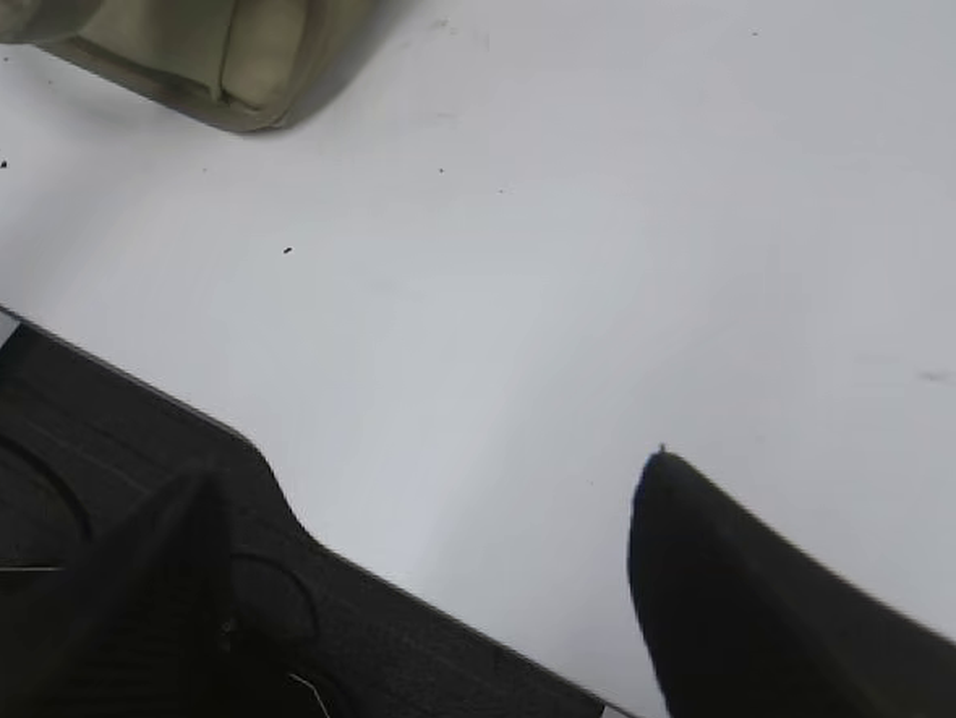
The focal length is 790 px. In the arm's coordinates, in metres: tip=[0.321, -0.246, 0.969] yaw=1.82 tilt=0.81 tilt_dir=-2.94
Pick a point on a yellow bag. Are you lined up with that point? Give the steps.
Yellow bag: pixel (196, 55)
Where the gripper would land if lowered vertically: (381, 662)
Error right in the image ≈ -0.087 m
Error up in the image ≈ 0.229 m
Image right, in the arm's axes = (cos(yaw), sin(yaw)) = (cos(1.82), sin(1.82)) = (-0.247, 0.969)
Image up, in the arm's axes = (-sin(yaw), cos(yaw)) = (-0.969, -0.247)
Move = error right × image right + error up × image up = -0.087 × (-0.247, 0.969) + 0.229 × (-0.969, -0.247) = (-0.200, -0.141) m
Target = tip + move = (0.321, -0.246) + (-0.200, -0.141) = (0.121, -0.387) m
Length of the move = √((-0.200)² + (-0.141)²) = 0.245 m
Lined up (within 0.02 m)? 0.245 ≥ 0.02, so no
